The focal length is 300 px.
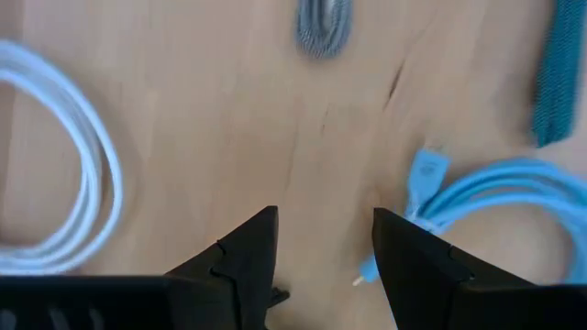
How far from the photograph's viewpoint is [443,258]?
6.7cm

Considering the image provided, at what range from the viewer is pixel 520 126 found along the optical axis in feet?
0.63

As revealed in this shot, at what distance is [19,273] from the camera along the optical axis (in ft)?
0.63

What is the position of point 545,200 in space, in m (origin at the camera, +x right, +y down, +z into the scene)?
(0.145, 0.019, 0.170)

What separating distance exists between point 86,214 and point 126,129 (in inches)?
2.33

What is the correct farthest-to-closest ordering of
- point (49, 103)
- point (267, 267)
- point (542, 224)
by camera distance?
point (542, 224), point (49, 103), point (267, 267)

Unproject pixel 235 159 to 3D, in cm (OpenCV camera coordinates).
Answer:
(-4.1, -0.5, 19.8)

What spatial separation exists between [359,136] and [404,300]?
0.13 metres

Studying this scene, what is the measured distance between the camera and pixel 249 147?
0.20 meters

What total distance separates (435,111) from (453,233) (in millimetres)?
84

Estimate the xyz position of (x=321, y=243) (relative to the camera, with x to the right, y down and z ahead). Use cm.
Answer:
(1.7, 5.2, 20.5)

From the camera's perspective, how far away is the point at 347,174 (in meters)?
0.20

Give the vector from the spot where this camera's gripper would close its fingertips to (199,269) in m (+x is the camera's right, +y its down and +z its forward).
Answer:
(-0.030, 0.002, -0.048)

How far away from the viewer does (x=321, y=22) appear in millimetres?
176

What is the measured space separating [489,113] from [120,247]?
266 millimetres

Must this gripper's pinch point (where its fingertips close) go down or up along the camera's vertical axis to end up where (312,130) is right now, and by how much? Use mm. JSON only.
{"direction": "up", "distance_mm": 43}

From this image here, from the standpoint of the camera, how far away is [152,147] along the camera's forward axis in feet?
0.65

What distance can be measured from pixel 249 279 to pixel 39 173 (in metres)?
0.21

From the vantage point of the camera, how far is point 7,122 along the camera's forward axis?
7.70 inches

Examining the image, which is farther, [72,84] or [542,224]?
[542,224]

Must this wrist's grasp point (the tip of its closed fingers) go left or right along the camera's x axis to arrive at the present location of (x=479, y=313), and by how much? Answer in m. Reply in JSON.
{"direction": "right", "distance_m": 0.022}

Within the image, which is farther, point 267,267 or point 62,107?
point 62,107

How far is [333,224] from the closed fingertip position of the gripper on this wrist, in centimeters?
9.7

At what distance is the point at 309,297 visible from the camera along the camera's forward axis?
21.1 cm

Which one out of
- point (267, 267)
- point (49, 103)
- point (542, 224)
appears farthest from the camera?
point (542, 224)

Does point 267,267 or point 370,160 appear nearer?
point 267,267

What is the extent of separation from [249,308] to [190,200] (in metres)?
0.15
